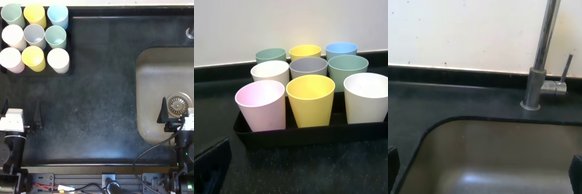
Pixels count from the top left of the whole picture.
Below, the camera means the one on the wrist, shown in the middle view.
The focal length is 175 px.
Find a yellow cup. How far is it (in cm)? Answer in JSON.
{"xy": [310, 100], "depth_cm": 23.7}
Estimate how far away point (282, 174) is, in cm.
24.6
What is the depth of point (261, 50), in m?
0.480
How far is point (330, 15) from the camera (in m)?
0.427
